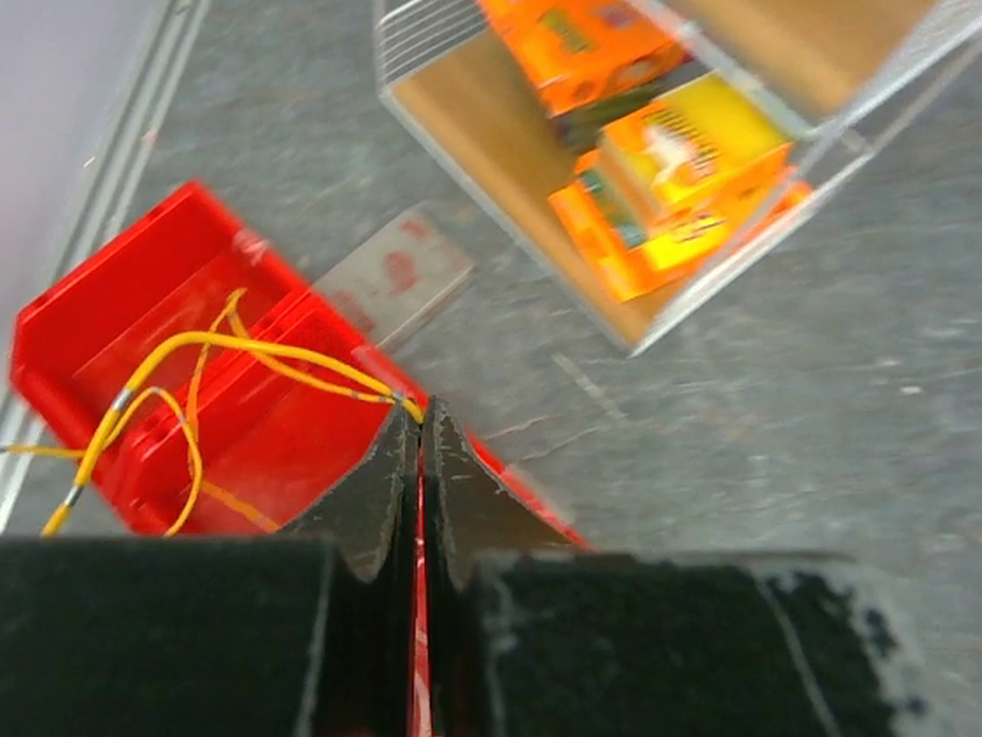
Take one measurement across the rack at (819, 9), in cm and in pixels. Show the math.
Real size: about 40.8 cm
Opposite edges: (412, 130), (898, 130)
Size in pixels = 898 - 412 = 486 px
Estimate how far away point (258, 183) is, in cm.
54.8
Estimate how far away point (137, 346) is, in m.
0.49
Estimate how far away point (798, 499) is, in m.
0.46
